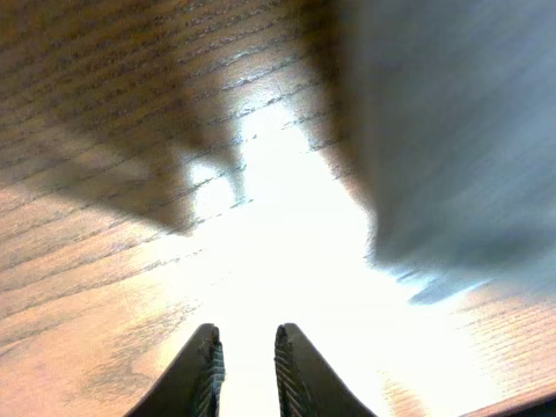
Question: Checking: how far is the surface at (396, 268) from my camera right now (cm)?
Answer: About 13.9 cm

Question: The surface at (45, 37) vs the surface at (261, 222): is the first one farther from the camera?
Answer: No

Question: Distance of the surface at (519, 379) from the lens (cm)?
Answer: About 21.3 cm

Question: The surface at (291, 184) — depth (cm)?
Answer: About 10.8 cm

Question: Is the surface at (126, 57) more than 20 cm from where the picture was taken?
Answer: No

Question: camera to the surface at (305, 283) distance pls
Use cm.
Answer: About 13.3 cm

